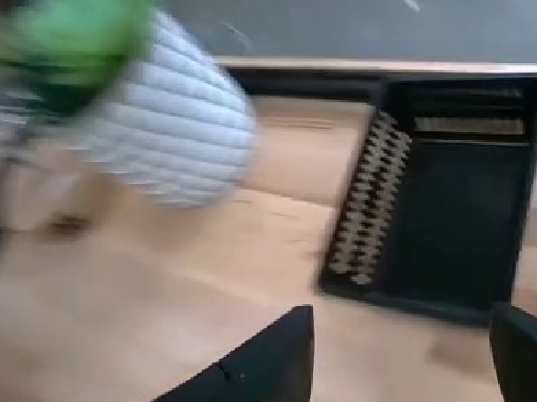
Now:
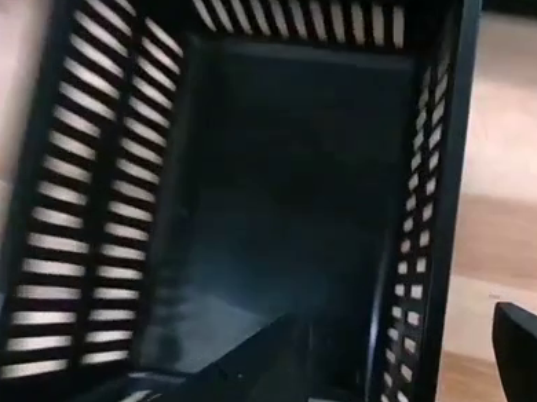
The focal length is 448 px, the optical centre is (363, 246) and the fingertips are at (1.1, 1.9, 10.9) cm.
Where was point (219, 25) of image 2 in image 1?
[430, 132]
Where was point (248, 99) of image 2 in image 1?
[440, 167]
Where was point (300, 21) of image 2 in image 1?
[470, 126]
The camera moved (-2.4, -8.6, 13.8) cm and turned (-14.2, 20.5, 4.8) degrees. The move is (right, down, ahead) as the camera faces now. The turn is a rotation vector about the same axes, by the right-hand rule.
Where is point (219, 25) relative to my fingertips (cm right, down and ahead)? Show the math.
In image 1: (430, 132)
Lens distortion: small
Corrected for the turn = (430, 132) rotated by (14.2, -20.5, -4.8) degrees = (249, 0)
Parallax in x = 249 − 219 = 30 px
Pixels from centre = 249 − 363 = -114 px
Depth = (focal length × move right − pixels from centre × move ahead) / parallax = (448 × (-2.4) − (-114) × 13.8) / 30 = (-1075.2 − (-1573.2)) / 30 = 498 / 30 = 16.6 cm
Right of the camera = (x − centre x) × depth / focal length = (219 − 363) × 16.6 / 448 = -5.3 cm
Down from the camera = (y − centre y) × depth / focal length = (25 − 246) × 16.6 / 448 = -8.2 cm
From the fingertips = (right, down, depth) − fingertips = (-5.3, -8.2, 16.6) − (1.1, 1.9, 10.9) = (-6.4, -10.1, 5.7) cm
Between the fingers? no
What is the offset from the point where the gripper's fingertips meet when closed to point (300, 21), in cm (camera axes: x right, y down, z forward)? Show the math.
In image 1: (470, 126)
Lens distortion: small
Corrected for the turn = (470, 126) rotated by (14.2, -20.5, -4.8) degrees = (293, -4)
Parallax in y = -4 − 21 = -25 px
Pixels from centre = -4 − 246 = -250 px
Depth = (focal length × move down − pixels from centre × move ahead) / parallax = (448 × (-8.6) − (-250) × 13.8) / (-25) = (-3852.8 − (-3450)) / (-25) = -402.8 / (-25) = 16.1 cm
Right of the camera = (x − centre x) × depth / focal length = (300 − 363) × 16.1 / 448 = -2.3 cm
Down from the camera = (y − centre y) × depth / focal length = (21 − 246) × 16.1 / 448 = -8.1 cm
From the fingertips = (right, down, depth) − fingertips = (-2.3, -8.1, 16.1) − (1.1, 1.9, 10.9) = (-3.4, -10.0, 5.2) cm
Between the fingers? no
